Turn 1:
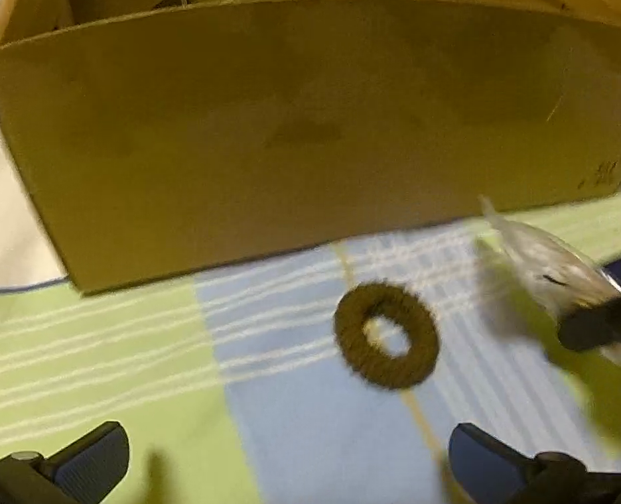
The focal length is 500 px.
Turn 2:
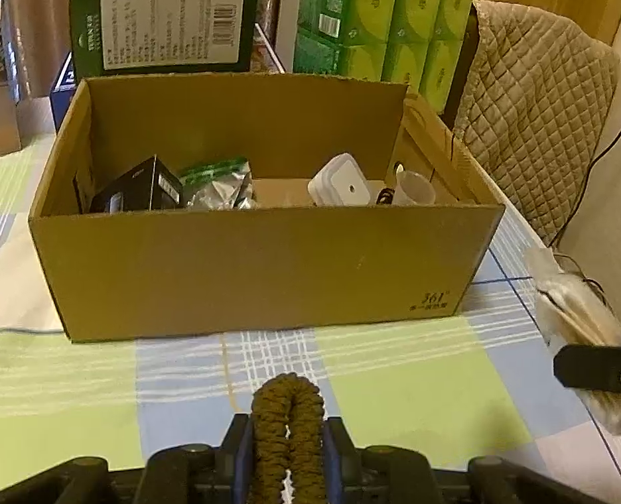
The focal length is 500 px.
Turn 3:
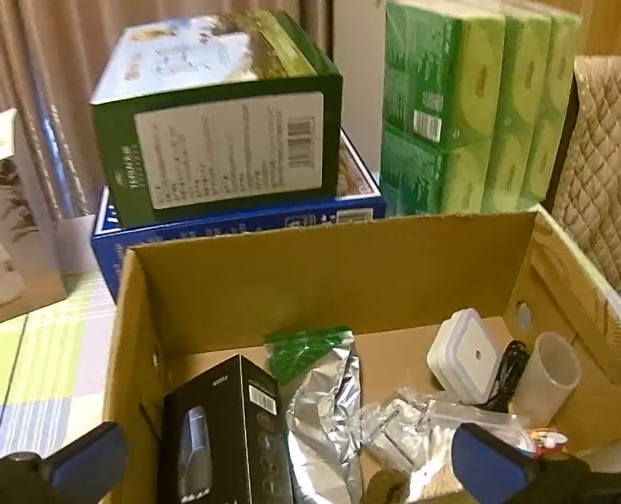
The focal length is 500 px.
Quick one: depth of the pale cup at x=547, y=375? 32.8 centimetres
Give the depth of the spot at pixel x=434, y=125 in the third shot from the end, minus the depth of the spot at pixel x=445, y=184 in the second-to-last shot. -24.0 centimetres
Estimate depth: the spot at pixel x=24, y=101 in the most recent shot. 119.9 centimetres
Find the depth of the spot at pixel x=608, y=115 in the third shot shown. 63.3 centimetres
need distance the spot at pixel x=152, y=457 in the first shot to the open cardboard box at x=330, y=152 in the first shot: 13.6 centimetres
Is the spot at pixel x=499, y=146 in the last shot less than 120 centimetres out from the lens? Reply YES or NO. YES
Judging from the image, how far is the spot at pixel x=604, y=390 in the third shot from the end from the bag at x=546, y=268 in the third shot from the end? 7.4 centimetres
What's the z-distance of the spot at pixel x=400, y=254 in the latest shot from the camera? 39.2 centimetres
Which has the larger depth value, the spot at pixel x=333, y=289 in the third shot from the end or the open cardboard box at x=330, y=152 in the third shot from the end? the spot at pixel x=333, y=289 in the third shot from the end
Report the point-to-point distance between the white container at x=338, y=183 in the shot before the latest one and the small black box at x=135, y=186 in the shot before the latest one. 19.0 centimetres
